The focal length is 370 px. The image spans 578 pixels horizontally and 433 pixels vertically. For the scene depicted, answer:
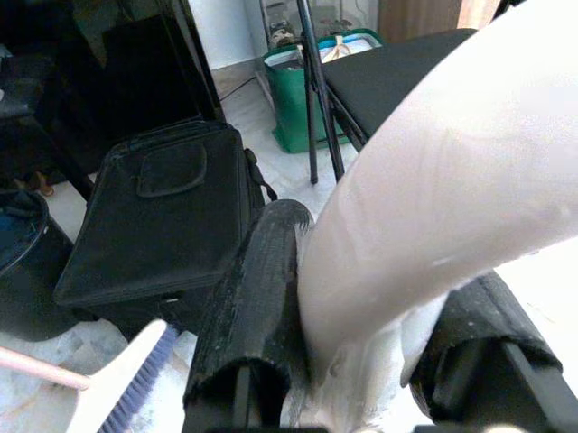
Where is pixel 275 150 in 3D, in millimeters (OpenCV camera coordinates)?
(-47, -200, 1202)

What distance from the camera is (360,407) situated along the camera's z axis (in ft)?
0.216

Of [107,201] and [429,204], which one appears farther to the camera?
[107,201]

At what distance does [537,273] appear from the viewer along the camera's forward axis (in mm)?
812

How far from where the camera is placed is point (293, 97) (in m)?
1.038

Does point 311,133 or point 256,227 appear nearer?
point 256,227

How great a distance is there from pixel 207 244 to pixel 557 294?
0.744m

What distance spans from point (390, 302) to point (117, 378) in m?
0.633

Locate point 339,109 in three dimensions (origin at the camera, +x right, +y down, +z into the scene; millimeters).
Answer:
(89, -184, 661)

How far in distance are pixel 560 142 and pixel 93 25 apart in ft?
3.627

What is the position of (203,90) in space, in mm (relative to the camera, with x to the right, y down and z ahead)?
(-255, -354, 1071)

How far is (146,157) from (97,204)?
0.168 m

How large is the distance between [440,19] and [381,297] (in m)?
1.237

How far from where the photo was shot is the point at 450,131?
0.207 ft

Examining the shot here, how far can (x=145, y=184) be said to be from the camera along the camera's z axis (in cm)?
85.8

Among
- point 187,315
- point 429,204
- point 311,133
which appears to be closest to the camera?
point 429,204

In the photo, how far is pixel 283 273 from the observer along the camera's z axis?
0.215ft

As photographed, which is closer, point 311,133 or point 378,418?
point 378,418

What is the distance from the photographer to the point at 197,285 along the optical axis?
0.646 m

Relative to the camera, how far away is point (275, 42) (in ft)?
4.156

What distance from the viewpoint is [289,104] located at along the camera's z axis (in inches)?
41.60

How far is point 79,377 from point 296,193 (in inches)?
27.69

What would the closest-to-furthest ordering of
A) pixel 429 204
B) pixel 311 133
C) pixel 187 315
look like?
1. pixel 429 204
2. pixel 187 315
3. pixel 311 133
